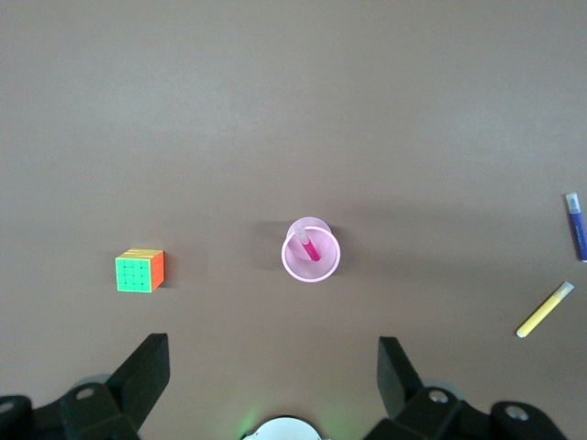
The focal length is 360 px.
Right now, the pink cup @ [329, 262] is 40.9 centimeters from the gripper tips.
